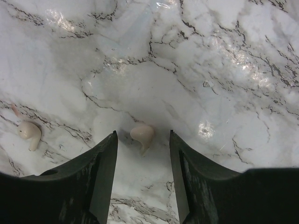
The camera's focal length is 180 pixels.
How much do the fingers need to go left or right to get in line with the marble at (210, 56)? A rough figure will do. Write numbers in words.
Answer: Right by five centimetres
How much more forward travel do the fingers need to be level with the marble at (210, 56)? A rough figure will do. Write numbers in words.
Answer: Three centimetres
